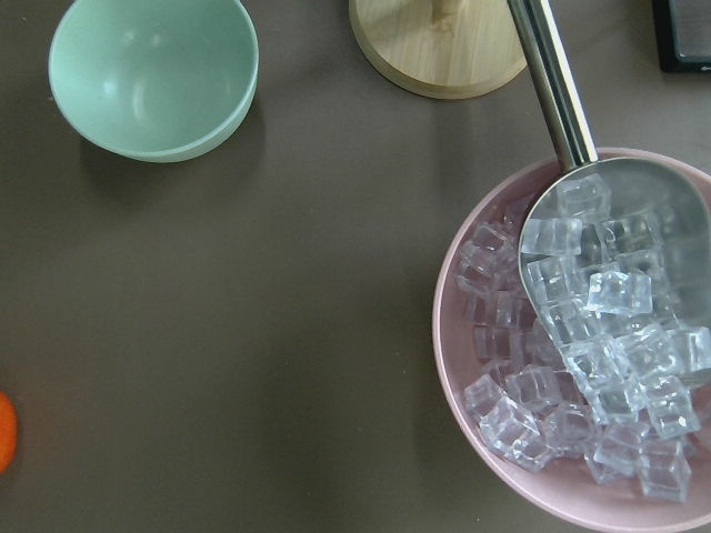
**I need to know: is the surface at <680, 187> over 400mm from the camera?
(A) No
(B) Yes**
(A)

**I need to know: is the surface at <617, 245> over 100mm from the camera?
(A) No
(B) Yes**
(B)

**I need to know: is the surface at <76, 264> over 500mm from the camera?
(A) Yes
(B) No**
(B)

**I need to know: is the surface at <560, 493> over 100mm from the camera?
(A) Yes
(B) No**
(A)

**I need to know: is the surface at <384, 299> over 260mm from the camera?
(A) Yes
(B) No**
(A)

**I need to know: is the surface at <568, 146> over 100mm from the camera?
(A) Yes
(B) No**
(A)

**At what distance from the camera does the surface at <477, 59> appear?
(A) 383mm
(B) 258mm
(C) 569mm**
(A)

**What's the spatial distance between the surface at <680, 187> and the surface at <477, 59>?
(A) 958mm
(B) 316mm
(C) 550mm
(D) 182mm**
(D)

